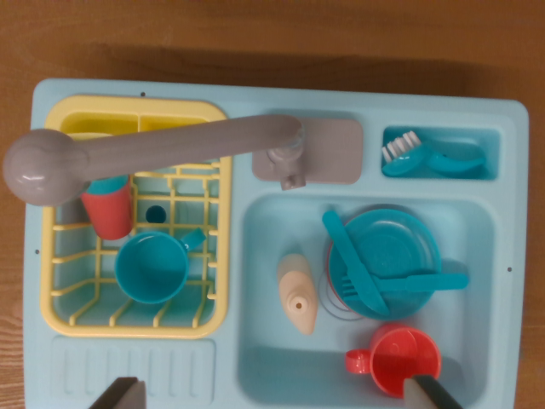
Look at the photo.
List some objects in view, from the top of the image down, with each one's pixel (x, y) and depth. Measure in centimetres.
1. teal brush: [404, 154], 39.9 cm
2. gray toy faucet: [44, 167], 21.3 cm
3. red cup: [111, 214], 42.6 cm
4. teal plate: [391, 244], 46.9 cm
5. teal cup: [152, 267], 46.6 cm
6. teal knife: [365, 288], 46.2 cm
7. beige plastic bottle: [297, 292], 38.5 cm
8. yellow dish rack: [81, 296], 44.8 cm
9. red cup: [396, 353], 46.8 cm
10. blue toy sink: [256, 358], 47.1 cm

